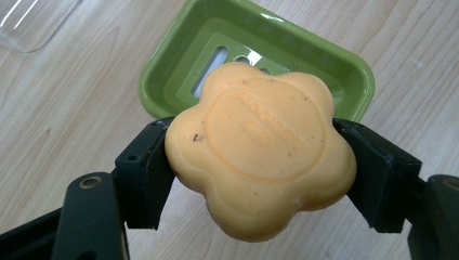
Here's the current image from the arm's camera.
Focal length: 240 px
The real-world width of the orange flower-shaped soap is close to 2 inches.
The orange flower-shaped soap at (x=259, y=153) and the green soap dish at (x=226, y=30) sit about 5 inches from each other.
